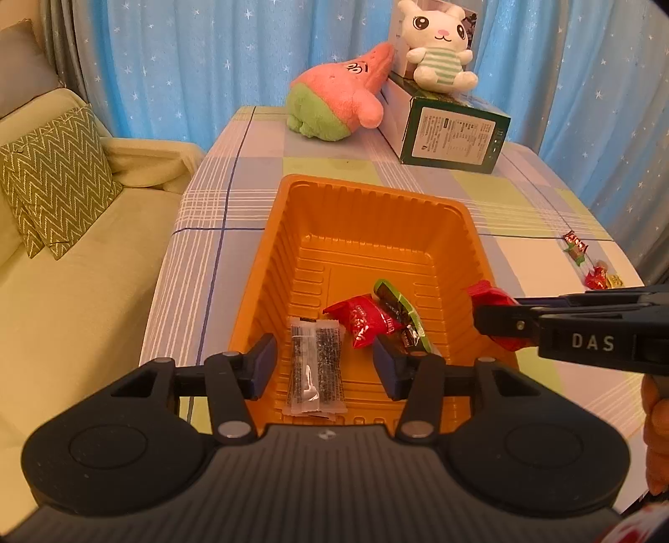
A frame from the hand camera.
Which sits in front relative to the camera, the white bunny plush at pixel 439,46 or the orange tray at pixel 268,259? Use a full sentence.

Of the two, the white bunny plush at pixel 439,46 and the orange tray at pixel 268,259, the one nearest the camera is the orange tray.

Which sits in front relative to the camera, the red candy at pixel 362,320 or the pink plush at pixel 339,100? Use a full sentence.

Of the two, the red candy at pixel 362,320 and the pink plush at pixel 339,100, the one nearest the camera is the red candy.

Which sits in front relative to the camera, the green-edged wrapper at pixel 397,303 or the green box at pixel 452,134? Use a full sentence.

Of the two, the green-edged wrapper at pixel 397,303 and the green box at pixel 452,134, the one nearest the camera is the green-edged wrapper.

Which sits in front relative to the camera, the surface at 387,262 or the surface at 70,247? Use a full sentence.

Of the two, the surface at 387,262 and the surface at 70,247, the one nearest the camera is the surface at 387,262.

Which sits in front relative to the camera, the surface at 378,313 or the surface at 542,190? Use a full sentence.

Of the two, the surface at 378,313 and the surface at 542,190, the one nearest the camera is the surface at 378,313.

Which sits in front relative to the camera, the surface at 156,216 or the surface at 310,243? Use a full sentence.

Of the two, the surface at 156,216 and the surface at 310,243, the one nearest the camera is the surface at 310,243.

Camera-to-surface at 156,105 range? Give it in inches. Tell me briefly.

The depth of the surface at 156,105 is 35.9 inches.

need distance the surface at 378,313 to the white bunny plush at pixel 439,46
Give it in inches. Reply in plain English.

Straight-line distance, the surface at 378,313 to the white bunny plush at pixel 439,46: 17.6 inches.

